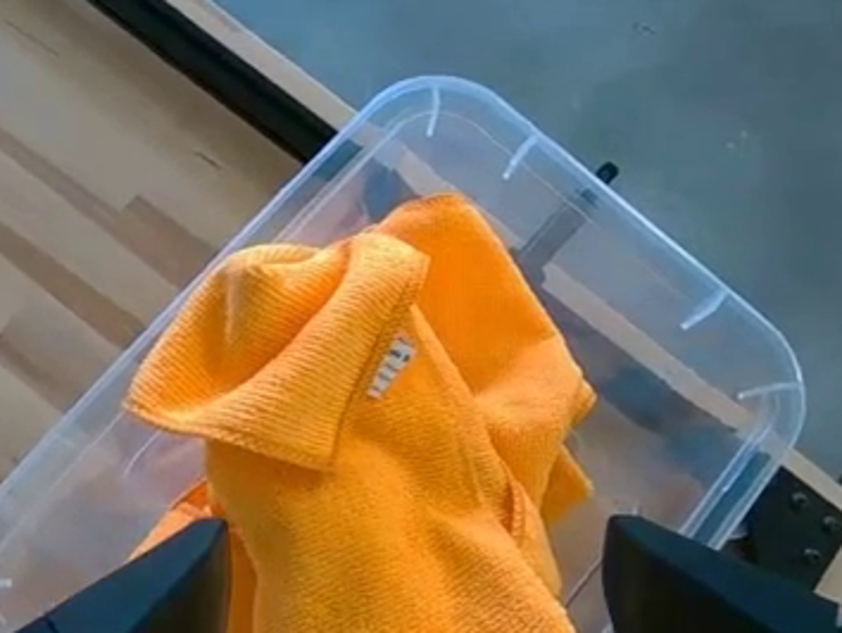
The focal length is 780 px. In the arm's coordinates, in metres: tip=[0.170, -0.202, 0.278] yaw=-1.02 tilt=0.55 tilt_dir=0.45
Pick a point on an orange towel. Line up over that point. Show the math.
Orange towel: at (388, 512)
Spot straight below the gripper: (361, 559)
Error right in the image ≈ 0.009 m
Error up in the image ≈ 0.015 m
Image right, in the arm's axes = (cos(yaw), sin(yaw)) = (cos(-1.02), sin(-1.02)) = (0.523, -0.852)
Image up, in the arm's axes = (-sin(yaw), cos(yaw)) = (0.852, 0.523)
Move = error right * image right + error up * image up = 0.009 * (0.523, -0.852) + 0.015 * (0.852, 0.523) = (0.017, 0.000) m
New position = tip + move = (0.170, -0.202) + (0.017, 0.000) = (0.187, -0.202) m
Length of the move = sqrt(0.017^2 + 0.000^2) = 0.017 m
Lined up already (within 0.02 m)? 0.017 < 0.02, so yes
